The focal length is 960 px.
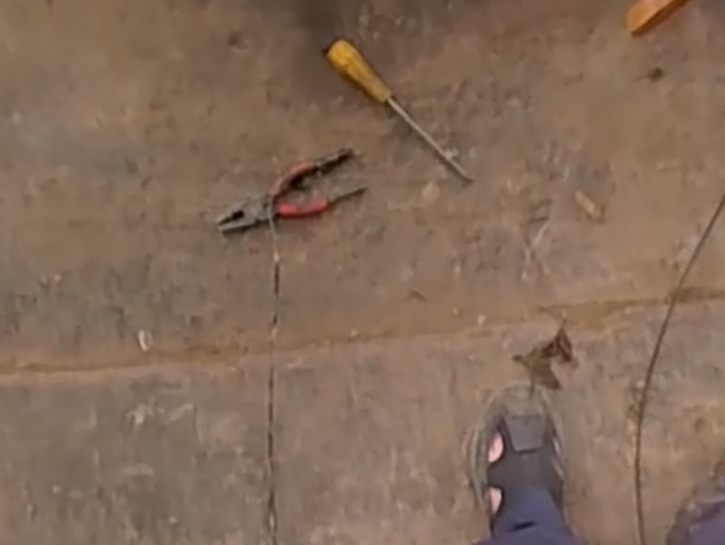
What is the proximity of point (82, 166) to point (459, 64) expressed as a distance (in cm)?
54.2

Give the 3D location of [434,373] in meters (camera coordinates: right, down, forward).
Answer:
(0.094, 0.133, 1.256)

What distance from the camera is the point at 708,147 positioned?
1.246m

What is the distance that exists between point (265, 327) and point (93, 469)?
0.986 feet

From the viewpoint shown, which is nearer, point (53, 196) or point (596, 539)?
point (596, 539)

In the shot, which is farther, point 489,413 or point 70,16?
point 70,16

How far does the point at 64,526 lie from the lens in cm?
133.5

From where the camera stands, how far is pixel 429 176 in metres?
1.280

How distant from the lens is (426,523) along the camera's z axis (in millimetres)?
1248

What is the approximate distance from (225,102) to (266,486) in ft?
1.706

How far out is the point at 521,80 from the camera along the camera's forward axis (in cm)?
127.1

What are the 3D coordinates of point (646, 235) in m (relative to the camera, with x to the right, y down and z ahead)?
(0.375, -0.050, 1.255)

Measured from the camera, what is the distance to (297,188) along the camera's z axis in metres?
1.298

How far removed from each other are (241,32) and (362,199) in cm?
28.0

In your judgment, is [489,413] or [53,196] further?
[53,196]

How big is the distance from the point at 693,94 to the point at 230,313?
691mm

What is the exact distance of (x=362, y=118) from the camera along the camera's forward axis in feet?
4.246

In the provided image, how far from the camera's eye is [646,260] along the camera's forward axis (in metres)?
1.257

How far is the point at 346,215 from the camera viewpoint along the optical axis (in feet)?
4.249

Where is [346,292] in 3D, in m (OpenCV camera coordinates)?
(-0.021, 0.027, 1.296)

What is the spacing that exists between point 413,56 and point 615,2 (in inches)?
10.97
